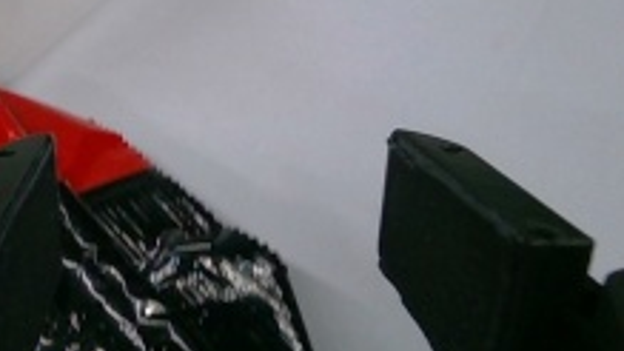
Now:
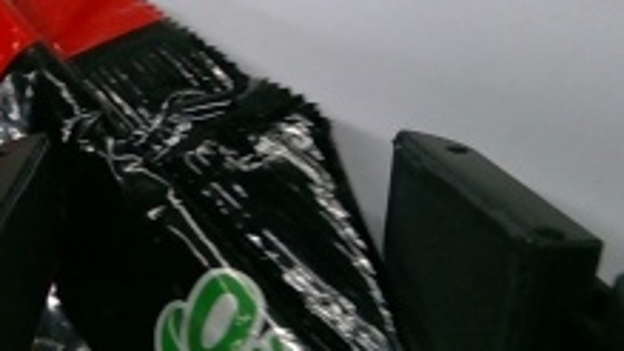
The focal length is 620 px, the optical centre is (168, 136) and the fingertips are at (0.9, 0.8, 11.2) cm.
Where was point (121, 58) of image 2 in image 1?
[120, 198]
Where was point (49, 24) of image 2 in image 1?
[61, 162]
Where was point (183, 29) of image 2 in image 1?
[168, 179]
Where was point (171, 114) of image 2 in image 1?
[164, 249]
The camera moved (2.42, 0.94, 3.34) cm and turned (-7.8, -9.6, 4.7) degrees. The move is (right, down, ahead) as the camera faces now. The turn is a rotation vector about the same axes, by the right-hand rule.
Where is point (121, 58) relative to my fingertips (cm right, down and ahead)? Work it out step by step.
Match in image 1: (120, 198)
Lens distortion: small
With the camera's turn undone = (120, 198) rotated by (7.8, 9.6, -4.7) degrees = (226, 113)
Parallax in x = 226 − 121 = 105 px
Pixels from centre = 226 − 168 = 58 px
Depth = (focal length × move right − pixels from centre × move ahead) ÷ parallax = (620 × 2.42 − 58 × 3.34) ÷ 105 = (1500.4 − 193.72) ÷ 105 = 1306.68 ÷ 105 = 12.4 cm
Right of the camera = (x − centre x) × depth ÷ focal length = (121 − 168) × 12.4 ÷ 620 = -0.9 cm
Down from the camera = (y − centre y) × depth ÷ focal length = (58 − 136) × 12.4 ÷ 620 = -1.6 cm
From the fingertips = (right, down, depth) − fingertips = (-0.9, -1.6, 12.4) − (0.9, 0.8, 11.2) = (-1.8, -2.4, 1.2) cm
Is that point where the fingertips would close? no
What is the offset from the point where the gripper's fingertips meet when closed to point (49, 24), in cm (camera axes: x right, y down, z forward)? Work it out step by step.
Match in image 1: (61, 162)
Lens distortion: small
With the camera's turn undone = (61, 162) rotated by (7.8, 9.6, -4.7) degrees = (165, 82)
Parallax in x = 165 − 49 = 116 px
Pixels from centre = 165 − 168 = -3 px
Depth = (focal length × move right − pixels from centre × move ahead) ÷ parallax = (620 × 2.42 − (-3) × 3.34) ÷ 116 = (1500.4 − (-10.02)) ÷ 116 = 1510.42 ÷ 116 = 13.0 cm
Right of the camera = (x − centre x) × depth ÷ focal length = (49 − 168) × 13.0 ÷ 620 = -2.5 cm
Down from the camera = (y − centre y) × depth ÷ focal length = (24 − 136) × 13.0 ÷ 620 = -2.3 cm
From the fingertips = (right, down, depth) − fingertips = (-2.5, -2.3, 13.0) − (0.9, 0.8, 11.2) = (-3.4, -3.1, 1.8) cm
Is that point where the fingertips would close? no
